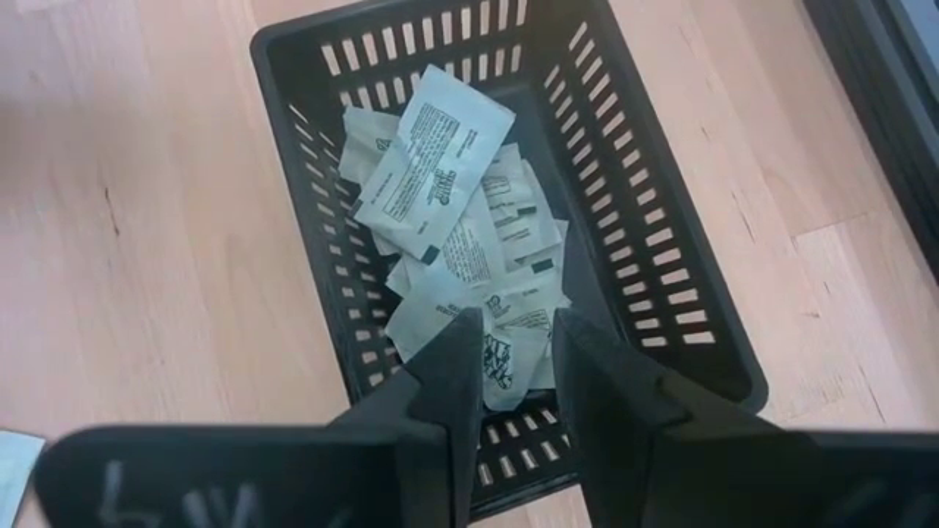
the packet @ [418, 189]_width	3.3 centimetres
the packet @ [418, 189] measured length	6.1 centimetres
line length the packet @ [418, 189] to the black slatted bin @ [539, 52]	7.3 centimetres
